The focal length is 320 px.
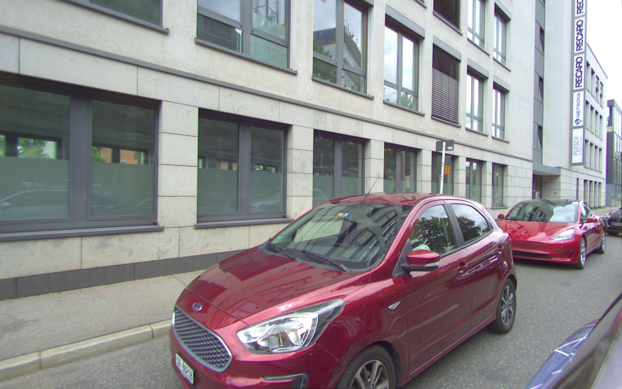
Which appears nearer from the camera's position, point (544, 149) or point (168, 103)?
point (168, 103)

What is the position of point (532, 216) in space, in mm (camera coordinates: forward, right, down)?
(8953, 6270, 677)

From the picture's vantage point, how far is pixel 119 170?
504 centimetres

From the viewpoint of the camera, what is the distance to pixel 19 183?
427 centimetres

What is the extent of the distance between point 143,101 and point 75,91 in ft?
2.96

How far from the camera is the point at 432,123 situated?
10.8m

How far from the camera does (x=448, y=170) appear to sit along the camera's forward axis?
10.3m

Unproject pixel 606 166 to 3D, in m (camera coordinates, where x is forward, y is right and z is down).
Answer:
(35.42, 33.07, -2.60)

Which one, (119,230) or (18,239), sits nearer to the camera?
(18,239)

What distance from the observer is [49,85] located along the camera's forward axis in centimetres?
443

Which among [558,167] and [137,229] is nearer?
[137,229]

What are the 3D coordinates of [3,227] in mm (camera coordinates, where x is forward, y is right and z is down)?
(4149, -3909, 457)

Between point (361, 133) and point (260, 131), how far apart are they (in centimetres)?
279

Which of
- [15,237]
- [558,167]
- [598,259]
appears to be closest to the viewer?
[15,237]

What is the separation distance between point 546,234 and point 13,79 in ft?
31.1

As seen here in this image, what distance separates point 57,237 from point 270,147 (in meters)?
7.26

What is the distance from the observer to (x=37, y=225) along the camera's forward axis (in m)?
4.36

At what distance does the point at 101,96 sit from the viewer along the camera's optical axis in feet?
15.9

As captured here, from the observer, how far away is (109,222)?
4913 mm

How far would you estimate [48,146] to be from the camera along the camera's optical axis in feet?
14.6

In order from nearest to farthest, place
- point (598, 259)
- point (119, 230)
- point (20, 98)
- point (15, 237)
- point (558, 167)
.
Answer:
point (15, 237), point (119, 230), point (20, 98), point (598, 259), point (558, 167)

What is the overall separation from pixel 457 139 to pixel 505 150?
509 cm

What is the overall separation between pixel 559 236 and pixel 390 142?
15.1 feet
